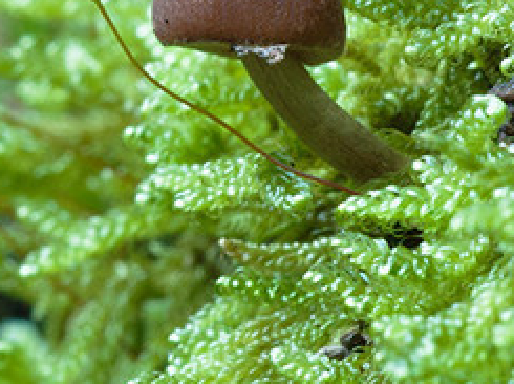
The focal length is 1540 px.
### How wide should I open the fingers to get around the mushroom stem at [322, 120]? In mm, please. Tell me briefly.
Side to side, the width of the mushroom stem at [322, 120] is about 4 mm.

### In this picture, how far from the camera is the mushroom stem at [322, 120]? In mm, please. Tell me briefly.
The mushroom stem at [322, 120] appears at a camera distance of 112 mm.

